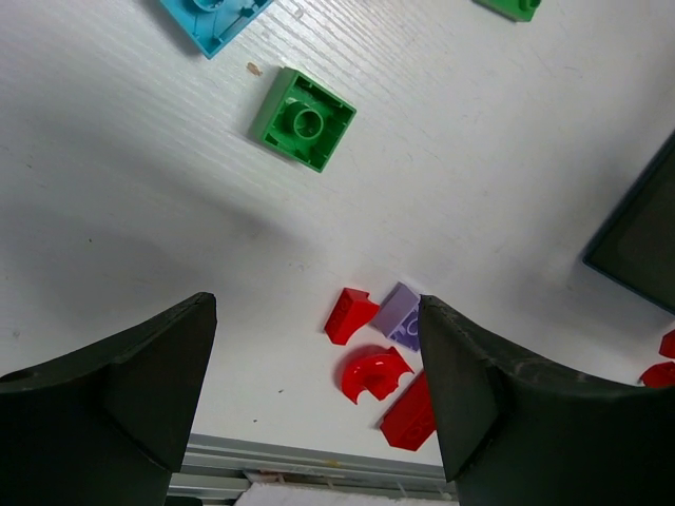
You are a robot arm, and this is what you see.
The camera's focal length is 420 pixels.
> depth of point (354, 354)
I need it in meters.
~0.284 meters
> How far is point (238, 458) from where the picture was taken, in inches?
~11.8 inches
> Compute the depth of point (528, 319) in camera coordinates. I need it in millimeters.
~341 millimeters
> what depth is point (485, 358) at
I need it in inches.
~3.4 inches
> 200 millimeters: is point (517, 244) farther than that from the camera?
Yes
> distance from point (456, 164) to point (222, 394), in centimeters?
~19.9 centimeters
